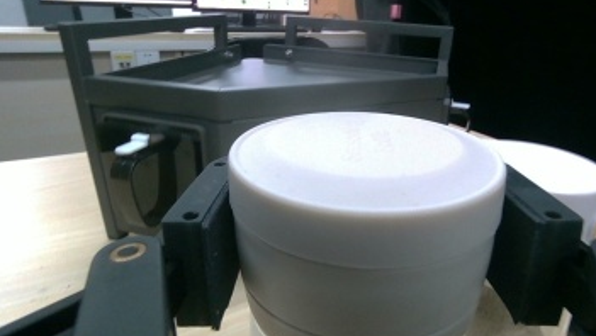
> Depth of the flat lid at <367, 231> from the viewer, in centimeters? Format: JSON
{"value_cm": 5.6}
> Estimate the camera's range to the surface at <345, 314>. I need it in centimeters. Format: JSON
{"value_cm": 6.3}
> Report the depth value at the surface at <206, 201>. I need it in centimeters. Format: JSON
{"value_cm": 7.9}
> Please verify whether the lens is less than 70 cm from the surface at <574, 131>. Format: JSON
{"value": false}
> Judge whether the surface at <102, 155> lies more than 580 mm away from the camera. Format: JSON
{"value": false}
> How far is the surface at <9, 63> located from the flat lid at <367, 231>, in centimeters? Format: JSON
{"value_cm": 165.3}
